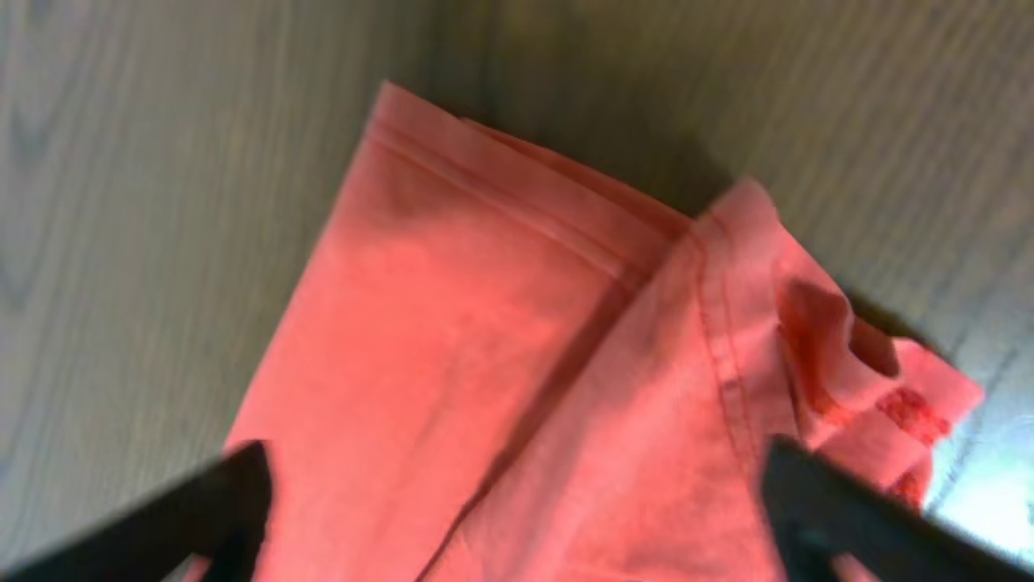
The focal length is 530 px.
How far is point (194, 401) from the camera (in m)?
0.26
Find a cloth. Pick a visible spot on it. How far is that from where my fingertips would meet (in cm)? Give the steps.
Where the fingertips would meet: at (511, 481), depth ≈ 9.5 cm
Cloth: at (551, 348), depth ≈ 17.6 cm
Ahead = object depth - fingertip depth = 17.6 - 9.5 = 8.1 cm
Right of the fingertips ≈ 1.3 cm
Down from the fingertips ≈ -1.5 cm
Straight-line distance = √(ahead² + right² + down²) = √(8.1² + 1.3² + (-1.5)²) = 8.3 cm
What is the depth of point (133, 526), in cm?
6.3
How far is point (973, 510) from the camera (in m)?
0.14
